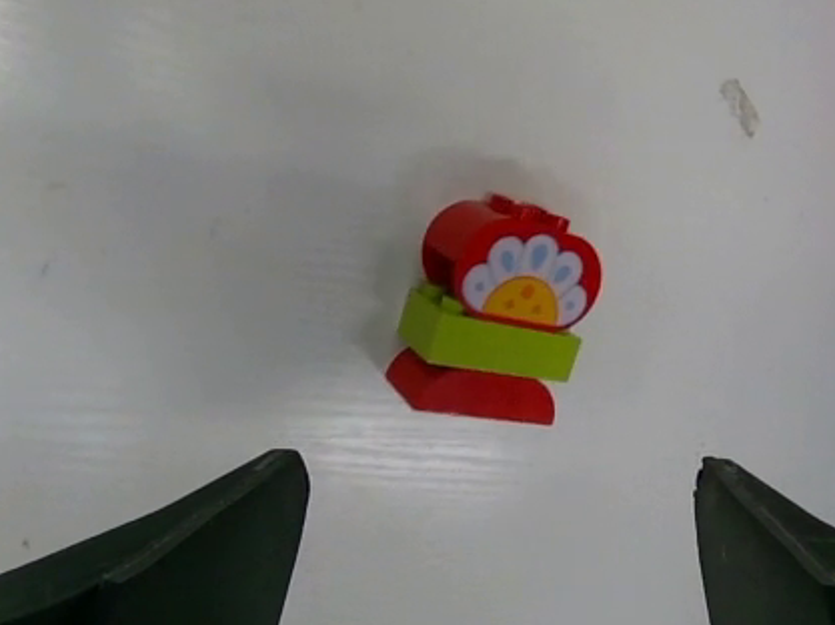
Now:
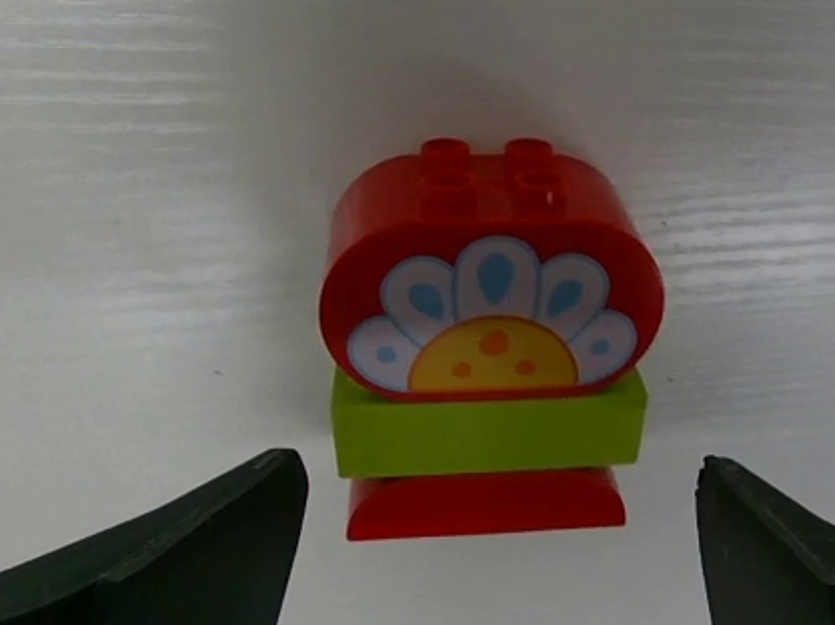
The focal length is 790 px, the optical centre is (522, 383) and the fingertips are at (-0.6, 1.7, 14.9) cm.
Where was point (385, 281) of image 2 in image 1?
[493, 245]
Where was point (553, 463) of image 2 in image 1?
[529, 373]
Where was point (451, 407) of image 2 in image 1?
[497, 326]
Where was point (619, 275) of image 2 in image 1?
[587, 267]
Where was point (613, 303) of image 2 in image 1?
[581, 282]
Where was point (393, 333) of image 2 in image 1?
[487, 275]
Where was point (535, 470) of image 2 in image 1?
[519, 378]
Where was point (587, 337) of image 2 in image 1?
[566, 298]
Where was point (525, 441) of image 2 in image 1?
[524, 355]
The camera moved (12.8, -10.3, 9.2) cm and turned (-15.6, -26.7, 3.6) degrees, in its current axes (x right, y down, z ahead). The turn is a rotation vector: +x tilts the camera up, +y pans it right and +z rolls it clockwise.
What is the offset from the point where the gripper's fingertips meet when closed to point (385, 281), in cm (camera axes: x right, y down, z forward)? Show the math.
Match in image 1: (493, 245)
Lens distortion: small
Without the rotation = (493, 245) rotated by (15.6, 26.7, -3.6) degrees = (884, -36)
Disparity in x = 884 - 385 = 499 px
Pixels from centre = 884 - 522 = 362 px
Depth = (focal length * move right - pixels from centre * move ahead) / disparity = (790 * 12.8 - 362 * 9.2) / 499 = (10112 - 3330.4) / 499 = 6781.6 / 499 = 13.6 cm
Right of the camera = (x - centre x) * depth / focal length = (385 - 522) * 13.6 / 790 = -2.4 cm
Down from the camera = (y - centre y) * depth / focal length = (281 - 383) * 13.6 / 790 = -1.8 cm
From the fingertips = (right, down, depth) - fingertips = (-2.4, -1.8, 13.6) - (-0.6, 1.7, 14.9) = (-1.8, -3.5, -1.3) cm
Between the fingers? no
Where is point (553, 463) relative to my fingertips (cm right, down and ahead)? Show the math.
Match in image 1: (529, 373)
Lens distortion: small
Without the rotation = (529, 373) rotated by (15.6, 26.7, -3.6) degrees = (932, 118)
Disparity in x = 932 - 553 = 379 px
Pixels from centre = 932 - 522 = 410 px
Depth = (focal length * move right - pixels from centre * move ahead) / disparity = (790 * 12.8 - 410 * 9.2) / 379 = (10112 - 3772) / 379 = 6340 / 379 = 16.7 cm
Right of the camera = (x - centre x) * depth / focal length = (553 - 522) * 16.7 / 790 = 0.7 cm
Down from the camera = (y - centre y) * depth / focal length = (463 - 383) * 16.7 / 790 = 1.7 cm
From the fingertips = (right, down, depth) - fingertips = (0.7, 1.7, 16.7) - (-0.6, 1.7, 14.9) = (1.3, 0.0, 1.8) cm
Between the fingers? maybe
